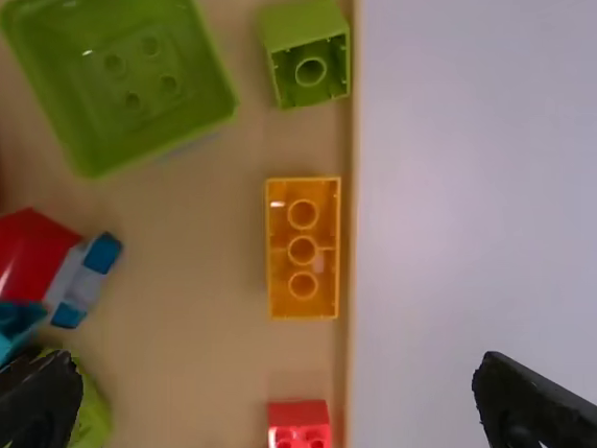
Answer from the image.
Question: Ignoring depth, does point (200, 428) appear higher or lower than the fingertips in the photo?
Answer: In the photo, point (200, 428) appears lower than the fingertips.

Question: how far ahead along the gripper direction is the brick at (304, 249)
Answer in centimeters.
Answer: Around 8.7 cm to go.

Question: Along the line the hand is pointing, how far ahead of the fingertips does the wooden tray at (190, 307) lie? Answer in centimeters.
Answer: Looks like 9.8 cm.

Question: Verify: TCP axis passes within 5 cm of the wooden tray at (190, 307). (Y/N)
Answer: N

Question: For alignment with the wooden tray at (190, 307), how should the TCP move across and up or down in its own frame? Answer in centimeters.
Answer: You'd move 4.2 cm left and 5.5 cm down.

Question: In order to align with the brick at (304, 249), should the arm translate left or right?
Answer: The answer is right.

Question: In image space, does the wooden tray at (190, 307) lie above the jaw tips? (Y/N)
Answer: Y.

